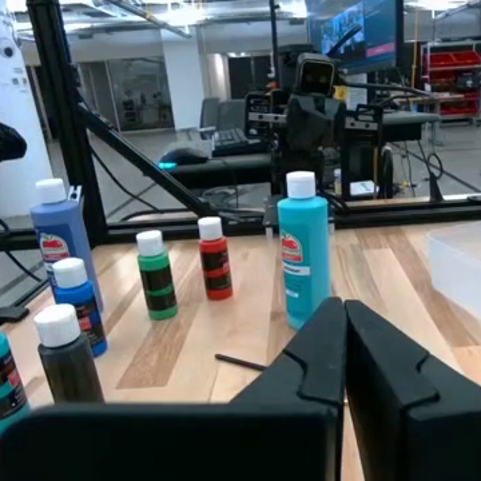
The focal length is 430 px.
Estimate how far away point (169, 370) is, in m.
0.407
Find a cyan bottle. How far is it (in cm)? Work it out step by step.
Location: (305, 234)
Opposite edges: (282, 251), (327, 248)
Apparent size = √((327 - 282)² + (251 - 248)²) = 45 px
Actual size ≈ 4.4 cm
Distance from the camera = focal length · actual size / apparent size = 430 · 4.4 / 45 = 42.0 cm
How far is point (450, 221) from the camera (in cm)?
77.5
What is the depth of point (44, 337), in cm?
31.2
